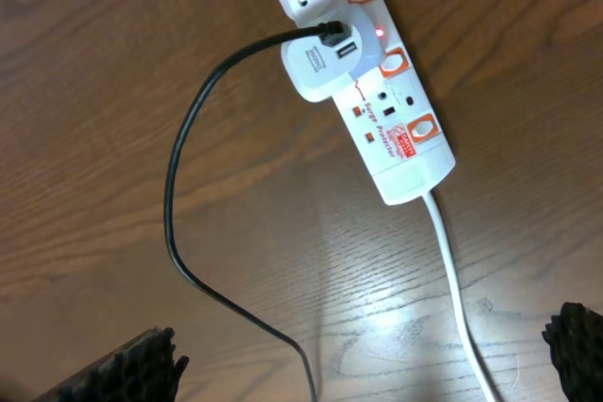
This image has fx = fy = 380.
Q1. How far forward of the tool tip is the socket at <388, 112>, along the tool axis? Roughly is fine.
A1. 23 cm

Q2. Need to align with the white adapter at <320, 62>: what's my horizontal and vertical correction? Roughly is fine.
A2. left: 2 cm; up: 5 cm

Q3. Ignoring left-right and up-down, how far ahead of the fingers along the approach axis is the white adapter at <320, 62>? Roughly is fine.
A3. 21 cm

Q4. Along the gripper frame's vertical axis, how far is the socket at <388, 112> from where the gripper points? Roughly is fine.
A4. up: 2 cm

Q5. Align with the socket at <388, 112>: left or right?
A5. right

